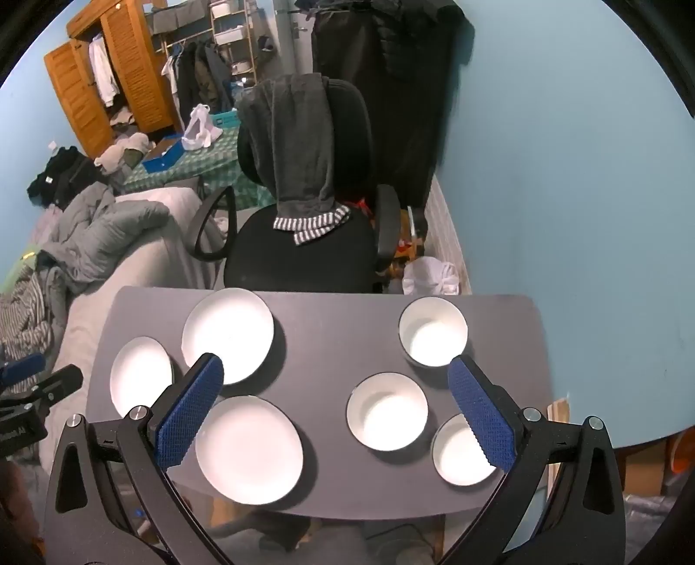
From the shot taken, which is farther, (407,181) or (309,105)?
(407,181)

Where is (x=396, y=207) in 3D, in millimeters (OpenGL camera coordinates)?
(149, 193, -653)

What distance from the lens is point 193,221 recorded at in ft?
2.24

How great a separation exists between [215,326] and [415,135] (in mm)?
944

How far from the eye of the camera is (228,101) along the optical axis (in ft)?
4.92

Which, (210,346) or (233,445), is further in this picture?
(210,346)

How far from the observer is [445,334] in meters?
0.40

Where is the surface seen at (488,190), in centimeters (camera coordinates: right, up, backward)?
(40.2, 24.5, -60.0)

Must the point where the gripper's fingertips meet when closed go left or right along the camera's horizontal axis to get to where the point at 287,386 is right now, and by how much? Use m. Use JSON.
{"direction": "left", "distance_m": 0.078}

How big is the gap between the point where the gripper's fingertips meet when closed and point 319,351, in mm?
295

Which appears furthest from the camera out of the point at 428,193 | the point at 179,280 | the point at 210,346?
the point at 428,193

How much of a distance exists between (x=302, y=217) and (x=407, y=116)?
54.3 centimetres

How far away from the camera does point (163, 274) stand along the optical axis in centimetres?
92.5

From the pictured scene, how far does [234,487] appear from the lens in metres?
0.29

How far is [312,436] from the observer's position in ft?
1.13

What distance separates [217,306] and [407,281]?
0.63 m

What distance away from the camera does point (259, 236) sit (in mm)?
832

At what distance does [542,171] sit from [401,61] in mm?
566

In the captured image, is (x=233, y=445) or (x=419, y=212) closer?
(x=233, y=445)

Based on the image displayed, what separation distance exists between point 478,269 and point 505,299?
11.76 inches

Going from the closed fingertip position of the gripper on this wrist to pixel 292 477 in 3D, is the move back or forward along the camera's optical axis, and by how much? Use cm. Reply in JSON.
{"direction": "forward", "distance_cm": 16.3}

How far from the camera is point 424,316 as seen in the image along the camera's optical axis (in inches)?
16.09

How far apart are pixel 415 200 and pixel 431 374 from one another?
3.266 ft

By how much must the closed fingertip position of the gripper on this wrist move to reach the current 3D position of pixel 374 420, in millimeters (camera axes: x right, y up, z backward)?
(52, -163, -220)

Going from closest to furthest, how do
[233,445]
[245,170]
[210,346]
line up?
[233,445], [210,346], [245,170]

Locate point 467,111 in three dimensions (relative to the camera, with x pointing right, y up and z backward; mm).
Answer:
(398, 526, -628)

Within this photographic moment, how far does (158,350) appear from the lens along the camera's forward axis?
0.39 metres
